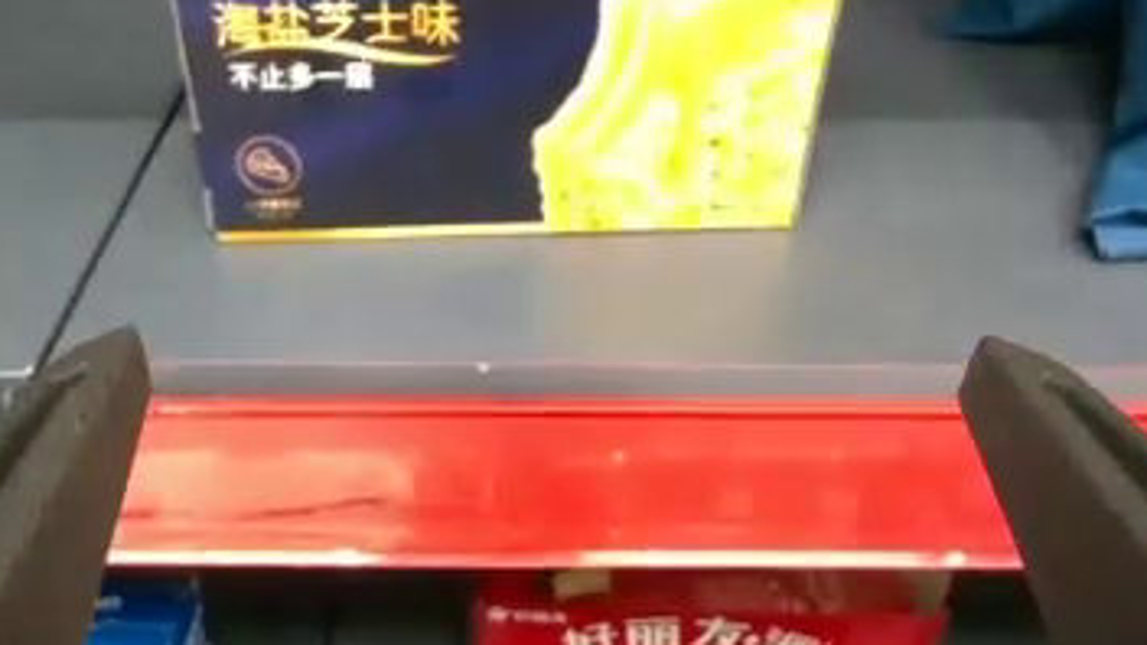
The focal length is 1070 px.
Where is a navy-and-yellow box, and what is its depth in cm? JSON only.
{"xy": [509, 27], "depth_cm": 29.6}
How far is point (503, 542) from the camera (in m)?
0.281
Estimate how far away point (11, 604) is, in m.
0.085
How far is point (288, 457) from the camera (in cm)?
26.8
